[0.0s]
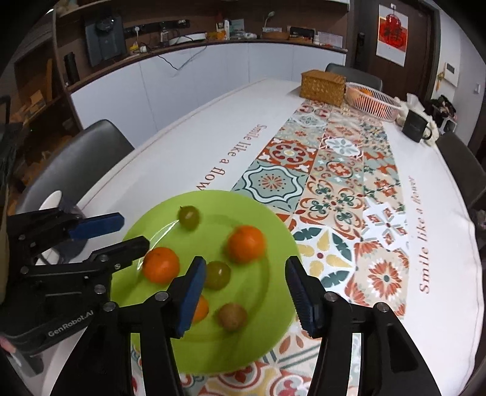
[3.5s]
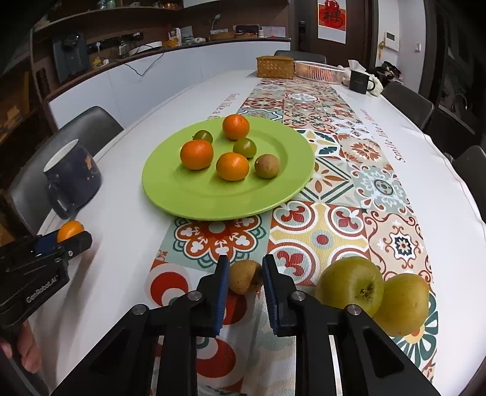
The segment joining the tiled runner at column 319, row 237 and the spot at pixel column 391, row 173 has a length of 19 centimeters.
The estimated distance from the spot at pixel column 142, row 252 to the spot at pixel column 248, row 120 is 25 centimeters.
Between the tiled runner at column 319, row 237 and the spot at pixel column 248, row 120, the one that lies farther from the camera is the spot at pixel column 248, row 120.
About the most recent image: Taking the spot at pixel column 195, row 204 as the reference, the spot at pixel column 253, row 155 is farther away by 5 centimeters.
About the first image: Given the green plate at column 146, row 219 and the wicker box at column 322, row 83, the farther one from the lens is the wicker box.
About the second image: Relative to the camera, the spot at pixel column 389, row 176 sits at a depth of 22 centimeters.
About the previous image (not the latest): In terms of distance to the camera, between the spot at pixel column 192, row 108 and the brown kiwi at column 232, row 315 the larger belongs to the spot at pixel column 192, row 108.
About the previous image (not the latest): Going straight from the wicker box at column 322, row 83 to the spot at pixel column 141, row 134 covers 90 centimeters.
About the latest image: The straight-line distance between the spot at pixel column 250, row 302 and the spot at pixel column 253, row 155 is 17 centimeters.
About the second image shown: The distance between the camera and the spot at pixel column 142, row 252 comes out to 16 centimeters.
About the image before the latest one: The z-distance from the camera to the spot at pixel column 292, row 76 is 134 centimeters.
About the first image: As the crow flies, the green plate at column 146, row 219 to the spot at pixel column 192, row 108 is 113 centimeters.
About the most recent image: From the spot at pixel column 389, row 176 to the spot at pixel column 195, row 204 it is 27 centimeters.
